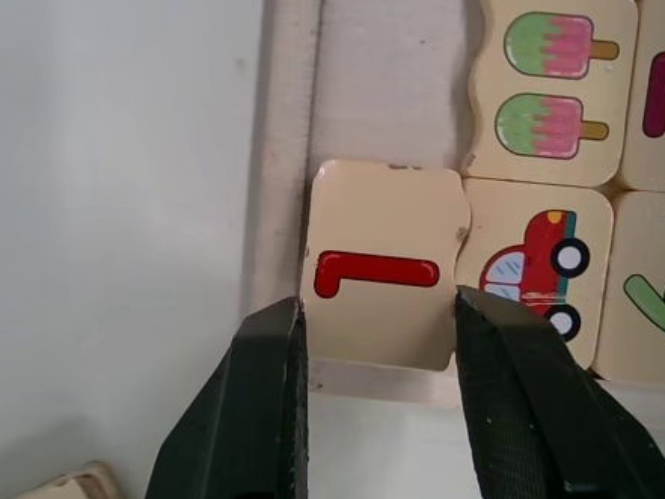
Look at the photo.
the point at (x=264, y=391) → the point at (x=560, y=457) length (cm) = 3
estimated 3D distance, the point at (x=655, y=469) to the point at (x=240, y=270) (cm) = 7
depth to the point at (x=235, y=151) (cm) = 11
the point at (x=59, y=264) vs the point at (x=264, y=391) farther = point at (x=59, y=264)
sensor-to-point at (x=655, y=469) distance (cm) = 6
